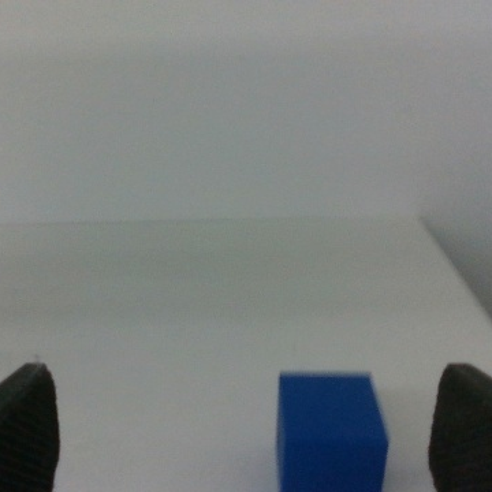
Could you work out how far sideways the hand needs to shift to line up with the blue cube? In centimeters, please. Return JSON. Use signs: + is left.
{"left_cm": -5}
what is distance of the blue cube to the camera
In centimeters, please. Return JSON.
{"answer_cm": 30}
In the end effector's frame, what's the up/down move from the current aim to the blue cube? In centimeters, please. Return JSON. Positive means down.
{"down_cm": 11}
